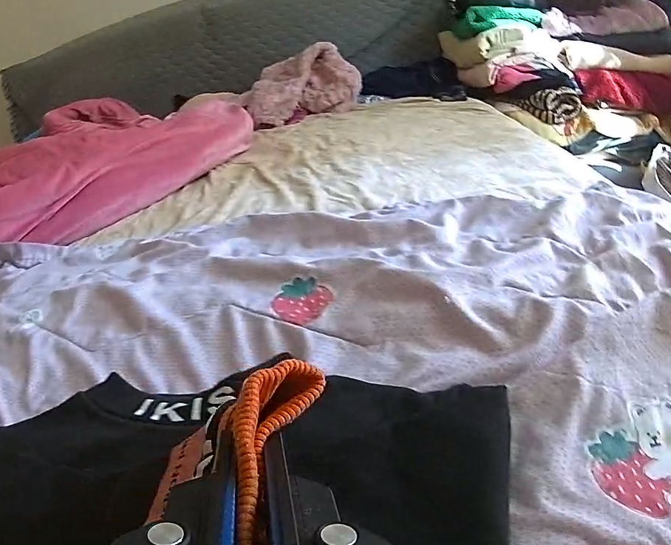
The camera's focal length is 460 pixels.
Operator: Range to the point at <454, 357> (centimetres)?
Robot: In camera coordinates, the point at <454, 357> has a depth of 31.4 cm.
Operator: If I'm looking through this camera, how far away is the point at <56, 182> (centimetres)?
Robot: Measured from the camera, the point at <56, 182> is 77.6 cm away.
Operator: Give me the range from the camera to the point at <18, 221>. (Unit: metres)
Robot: The point at <18, 221> lies at roughly 0.707 m from the camera.
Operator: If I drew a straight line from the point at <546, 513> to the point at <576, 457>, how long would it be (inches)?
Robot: The point at <546, 513> and the point at <576, 457> are 1.7 in apart.
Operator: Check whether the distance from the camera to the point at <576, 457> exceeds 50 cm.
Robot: no
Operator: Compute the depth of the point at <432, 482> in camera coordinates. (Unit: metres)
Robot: Relative to the camera, the point at <432, 482> sits at a depth of 0.211 m.
